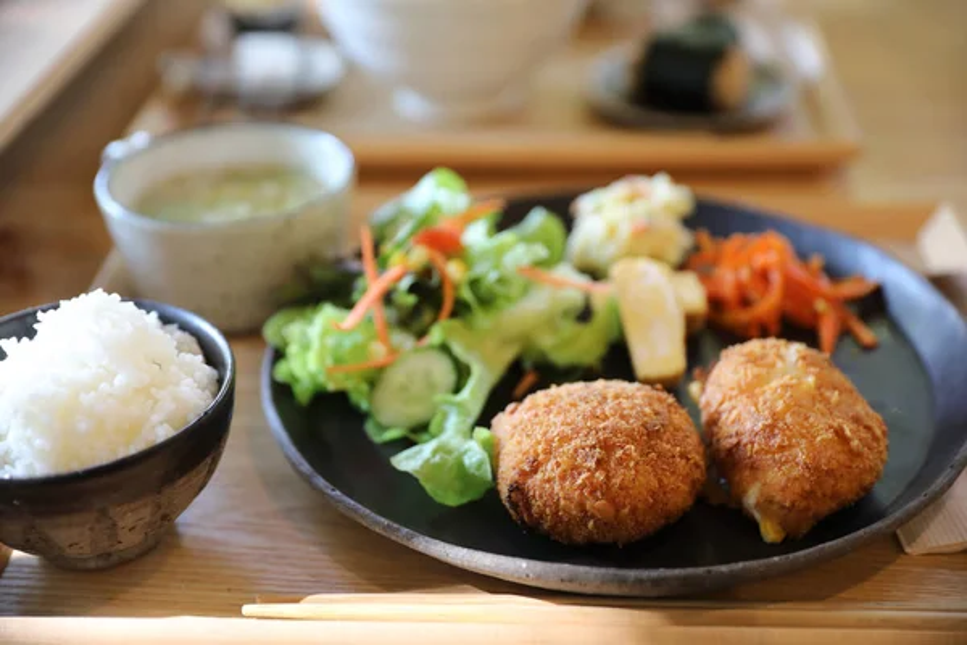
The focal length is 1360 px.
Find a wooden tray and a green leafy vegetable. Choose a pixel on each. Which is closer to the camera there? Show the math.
Wooden tray: at (560, 128), depth ≈ 69.4 cm
Green leafy vegetable: at (458, 418), depth ≈ 47.7 cm
Comparison: 47.7 < 69.4
Answer: green leafy vegetable
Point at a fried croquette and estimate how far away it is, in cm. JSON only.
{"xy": [598, 461], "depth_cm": 43.2}
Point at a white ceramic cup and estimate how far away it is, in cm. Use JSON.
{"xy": [226, 249], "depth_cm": 52.4}
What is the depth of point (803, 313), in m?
0.539
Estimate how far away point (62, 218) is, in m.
0.637
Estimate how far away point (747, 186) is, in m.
0.663
